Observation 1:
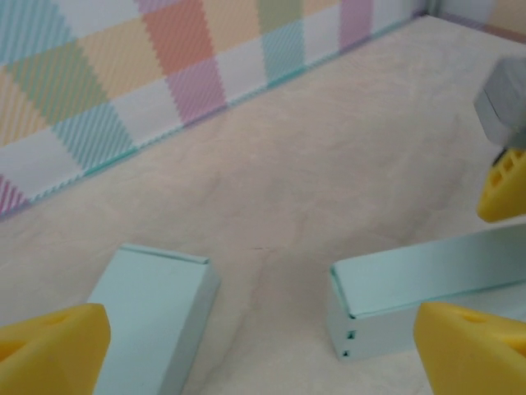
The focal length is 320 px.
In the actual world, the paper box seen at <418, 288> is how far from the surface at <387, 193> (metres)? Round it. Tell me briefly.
The distance is about 0.20 metres.
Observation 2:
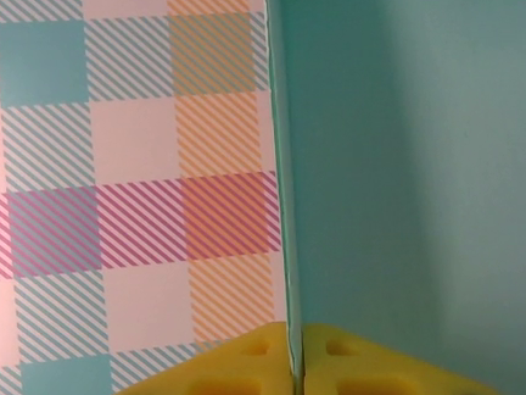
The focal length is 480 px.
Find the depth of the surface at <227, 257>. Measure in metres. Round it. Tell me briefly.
Looks like 0.52 metres.
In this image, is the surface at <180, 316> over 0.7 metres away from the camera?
no
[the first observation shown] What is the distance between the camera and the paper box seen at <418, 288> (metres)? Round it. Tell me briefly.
Its depth is about 0.21 metres.
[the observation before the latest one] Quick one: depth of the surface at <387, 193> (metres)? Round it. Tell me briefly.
Roughly 0.39 metres from the viewpoint.
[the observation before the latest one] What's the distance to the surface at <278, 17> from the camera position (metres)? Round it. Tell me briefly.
It's roughly 0.53 metres from the lens.
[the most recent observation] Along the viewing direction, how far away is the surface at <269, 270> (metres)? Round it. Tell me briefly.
It's roughly 0.53 metres from the lens.
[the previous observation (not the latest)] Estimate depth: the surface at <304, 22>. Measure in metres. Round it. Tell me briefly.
0.56 metres, roughly.
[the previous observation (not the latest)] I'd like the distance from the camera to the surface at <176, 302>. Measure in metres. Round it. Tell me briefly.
0.29 metres.
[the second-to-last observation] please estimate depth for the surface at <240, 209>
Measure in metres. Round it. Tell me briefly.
0.40 metres from the camera.
